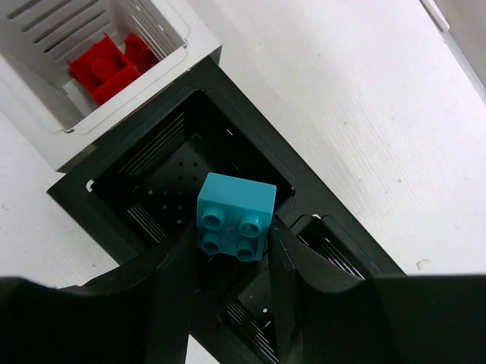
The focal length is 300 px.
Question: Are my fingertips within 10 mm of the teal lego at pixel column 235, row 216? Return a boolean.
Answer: false

